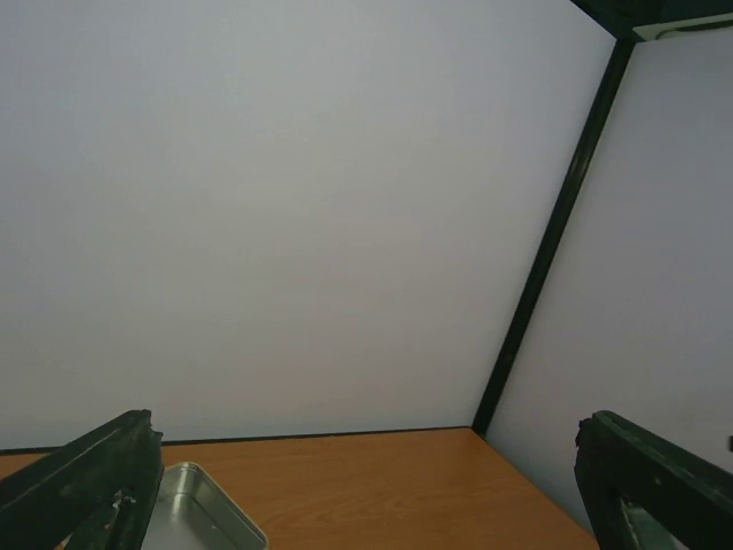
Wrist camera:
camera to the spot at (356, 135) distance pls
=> approximately 748 millimetres
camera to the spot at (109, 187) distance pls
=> approximately 606 millimetres
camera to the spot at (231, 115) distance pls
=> approximately 647 millimetres
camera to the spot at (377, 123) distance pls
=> approximately 757 millimetres
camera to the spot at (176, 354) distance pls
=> approximately 728 millimetres
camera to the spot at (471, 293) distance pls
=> approximately 1000 millimetres
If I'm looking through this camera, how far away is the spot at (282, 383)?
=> approximately 842 millimetres
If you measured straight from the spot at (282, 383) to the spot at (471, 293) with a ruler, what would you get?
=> approximately 453 millimetres
